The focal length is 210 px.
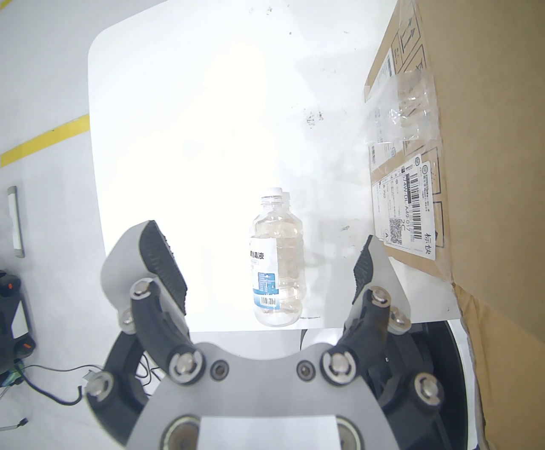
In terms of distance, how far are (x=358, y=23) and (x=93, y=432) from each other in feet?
7.36

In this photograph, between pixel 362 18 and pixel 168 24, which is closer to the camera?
pixel 362 18

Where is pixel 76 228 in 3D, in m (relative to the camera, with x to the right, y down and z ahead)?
(-1.096, 0.012, 1.127)

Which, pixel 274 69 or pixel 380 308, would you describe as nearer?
pixel 380 308

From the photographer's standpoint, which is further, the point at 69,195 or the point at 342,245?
the point at 69,195

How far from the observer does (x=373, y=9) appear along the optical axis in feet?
0.88

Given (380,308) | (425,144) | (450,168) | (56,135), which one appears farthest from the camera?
(56,135)

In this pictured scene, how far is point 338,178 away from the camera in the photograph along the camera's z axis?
294 mm

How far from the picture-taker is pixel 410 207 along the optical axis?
0.17 metres

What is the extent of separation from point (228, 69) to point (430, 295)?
457 mm

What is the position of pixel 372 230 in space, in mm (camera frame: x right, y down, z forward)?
(154, 5, 288)

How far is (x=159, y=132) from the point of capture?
340 mm

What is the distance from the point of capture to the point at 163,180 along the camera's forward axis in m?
0.34

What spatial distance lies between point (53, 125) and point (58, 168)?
0.27 meters

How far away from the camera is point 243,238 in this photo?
324 mm

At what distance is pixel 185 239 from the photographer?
34.3cm

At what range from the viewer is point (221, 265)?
334 mm

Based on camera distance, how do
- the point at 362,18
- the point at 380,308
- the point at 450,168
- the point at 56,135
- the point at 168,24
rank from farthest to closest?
the point at 56,135
the point at 168,24
the point at 362,18
the point at 450,168
the point at 380,308

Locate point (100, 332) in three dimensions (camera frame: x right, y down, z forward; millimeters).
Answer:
(-972, 624, 1135)

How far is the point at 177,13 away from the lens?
32.3cm

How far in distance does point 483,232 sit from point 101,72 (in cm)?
57.6

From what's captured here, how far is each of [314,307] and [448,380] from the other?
0.60 meters

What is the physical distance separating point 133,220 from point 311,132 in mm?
337
